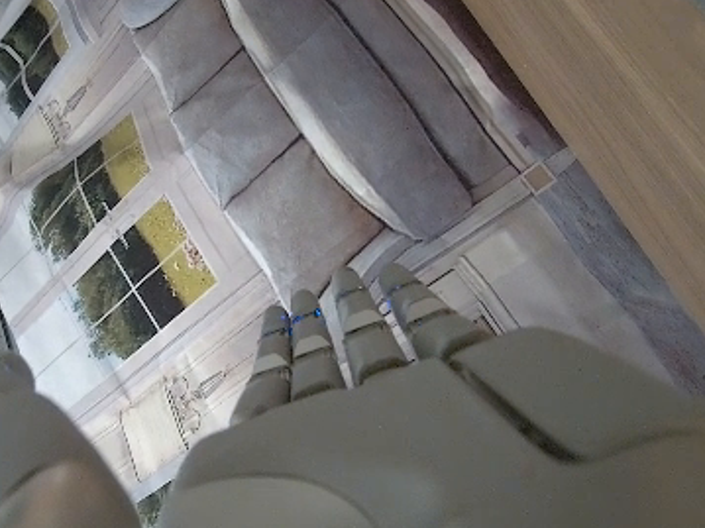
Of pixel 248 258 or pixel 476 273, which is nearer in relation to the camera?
pixel 476 273

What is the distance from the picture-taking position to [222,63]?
666 millimetres

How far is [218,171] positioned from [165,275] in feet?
0.559

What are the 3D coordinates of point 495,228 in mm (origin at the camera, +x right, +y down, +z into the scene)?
(155, -36, 560)

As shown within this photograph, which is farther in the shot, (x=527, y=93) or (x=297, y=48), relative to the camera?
(x=297, y=48)

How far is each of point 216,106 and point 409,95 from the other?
0.275 m

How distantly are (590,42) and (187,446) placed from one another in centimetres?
61.9

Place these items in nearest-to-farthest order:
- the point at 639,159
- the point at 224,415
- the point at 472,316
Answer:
the point at 639,159, the point at 472,316, the point at 224,415

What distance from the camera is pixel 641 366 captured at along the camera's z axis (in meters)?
0.532

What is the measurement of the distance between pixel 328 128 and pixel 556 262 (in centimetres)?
30.1

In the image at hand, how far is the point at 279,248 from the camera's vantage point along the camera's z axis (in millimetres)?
611

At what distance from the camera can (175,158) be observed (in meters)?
0.628

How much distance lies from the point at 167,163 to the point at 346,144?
27.3cm

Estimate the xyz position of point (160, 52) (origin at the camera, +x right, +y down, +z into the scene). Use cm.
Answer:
(-32.9, -33.7, 70.4)

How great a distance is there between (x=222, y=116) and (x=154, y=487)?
0.528 m

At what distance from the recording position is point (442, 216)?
22.46 inches

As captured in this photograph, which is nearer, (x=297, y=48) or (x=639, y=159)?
(x=639, y=159)

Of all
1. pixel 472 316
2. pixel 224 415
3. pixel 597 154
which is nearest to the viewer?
pixel 597 154

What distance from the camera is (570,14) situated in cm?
39.3

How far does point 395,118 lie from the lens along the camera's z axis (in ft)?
1.924

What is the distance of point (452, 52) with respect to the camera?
57.6cm

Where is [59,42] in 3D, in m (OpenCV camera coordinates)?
(-0.556, -0.395, 0.740)

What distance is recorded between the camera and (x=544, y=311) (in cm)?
54.6
